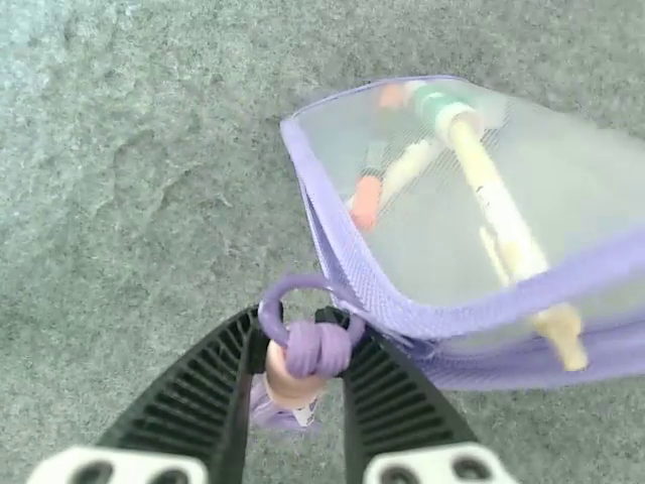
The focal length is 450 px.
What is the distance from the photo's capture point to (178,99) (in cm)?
27.5

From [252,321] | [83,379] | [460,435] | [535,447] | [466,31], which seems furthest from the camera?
[466,31]

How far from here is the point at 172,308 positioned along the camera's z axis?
0.26m

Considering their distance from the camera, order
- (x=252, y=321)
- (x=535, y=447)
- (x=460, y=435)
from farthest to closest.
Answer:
(x=535, y=447), (x=252, y=321), (x=460, y=435)

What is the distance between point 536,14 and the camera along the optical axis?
31.4 cm

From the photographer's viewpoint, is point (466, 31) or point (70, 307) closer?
point (70, 307)

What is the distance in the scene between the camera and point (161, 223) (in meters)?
0.27

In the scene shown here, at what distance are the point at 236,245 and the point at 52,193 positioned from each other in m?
0.11

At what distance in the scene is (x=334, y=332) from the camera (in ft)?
0.35

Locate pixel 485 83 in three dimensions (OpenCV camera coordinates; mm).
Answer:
(101, -106, 304)

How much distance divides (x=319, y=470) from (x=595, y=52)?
32.9cm

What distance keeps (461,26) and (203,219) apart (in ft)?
0.69

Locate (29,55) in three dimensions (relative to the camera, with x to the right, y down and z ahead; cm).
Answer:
(-17.8, -11.0, 26.6)

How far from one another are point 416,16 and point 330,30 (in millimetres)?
60

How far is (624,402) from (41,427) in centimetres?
34.7

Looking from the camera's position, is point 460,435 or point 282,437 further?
point 282,437

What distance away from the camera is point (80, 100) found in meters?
0.27

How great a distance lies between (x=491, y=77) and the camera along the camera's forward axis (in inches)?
12.00

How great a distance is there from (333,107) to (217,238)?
105 millimetres

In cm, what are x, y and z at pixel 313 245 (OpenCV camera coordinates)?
(-1.2, 0.2, 27.6)

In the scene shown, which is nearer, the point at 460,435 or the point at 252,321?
the point at 460,435

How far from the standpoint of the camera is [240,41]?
284 mm

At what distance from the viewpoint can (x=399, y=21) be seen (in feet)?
0.98
